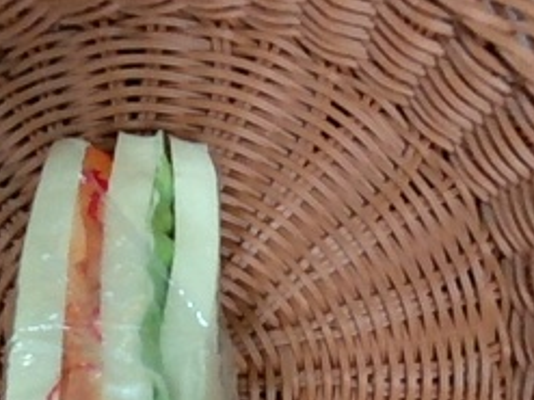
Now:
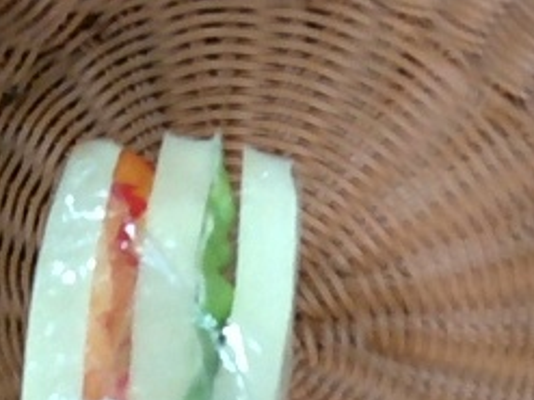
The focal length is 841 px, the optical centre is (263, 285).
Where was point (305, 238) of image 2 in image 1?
[231, 291]
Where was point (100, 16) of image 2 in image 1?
[10, 51]
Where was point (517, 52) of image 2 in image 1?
[447, 104]
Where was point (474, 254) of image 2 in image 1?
[402, 306]
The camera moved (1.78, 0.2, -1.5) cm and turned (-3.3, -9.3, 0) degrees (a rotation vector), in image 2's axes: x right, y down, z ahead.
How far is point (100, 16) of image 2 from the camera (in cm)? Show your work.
In image 1: (10, 51)
Lens distortion: small
Corrected for the turn = (10, 51) rotated by (3.3, 9.3, 0) degrees = (150, 7)
Disparity in x = 150 - 100 = 50 px
Pixels from centre = 150 - 263 = -113 px
Depth = (focal length · move right - pixels from centre · move ahead) / disparity = (841 · 1.78 - (-113) · (-1.5)) / 50 = (1496.98 - 169.5) / 50 = 1327.48 / 50 = 26.5 cm
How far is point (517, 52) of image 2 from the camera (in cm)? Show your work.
In image 1: (447, 104)
Lens distortion: small
Corrected for the turn = (447, 104) rotated by (3.3, 9.3, 0) degrees = (601, 42)
Disparity in x = 601 - 517 = 84 px
Pixels from centre = 601 - 263 = 338 px
Depth = (focal length · move right - pixels from centre · move ahead) / disparity = (841 · 1.78 - 338 · (-1.5)) / 84 = (1496.98 - (-507)) / 84 = 2003.98 / 84 = 23.9 cm
